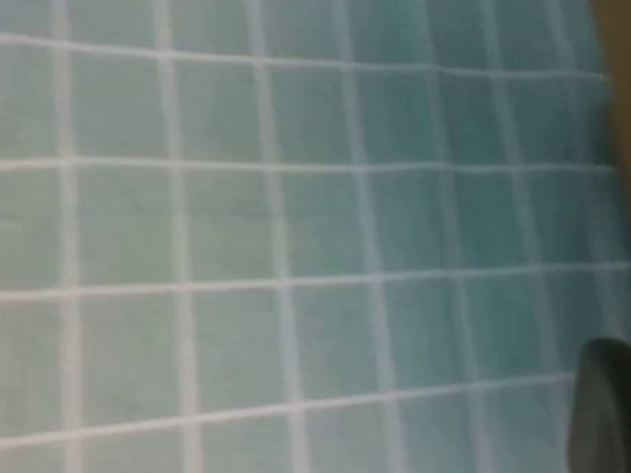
Which lies at the greater depth: the point at (x=332, y=122) or the point at (x=205, y=414)?
Answer:
The point at (x=332, y=122).
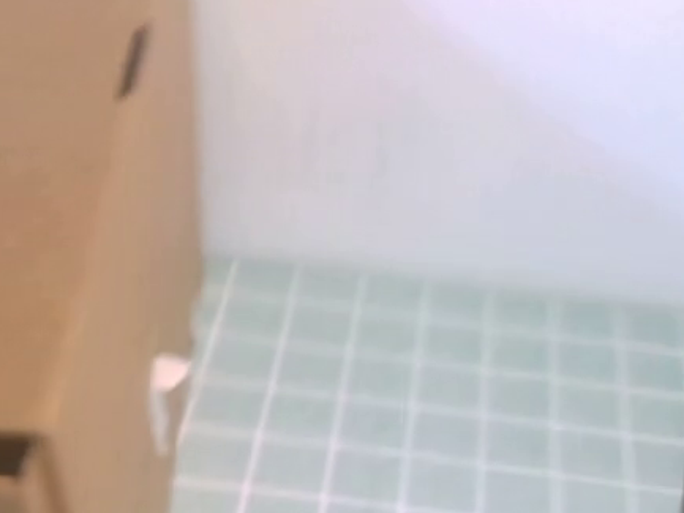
Which lies at the greater depth: the point at (x=398, y=237) or the point at (x=373, y=480)?
Answer:
The point at (x=398, y=237).
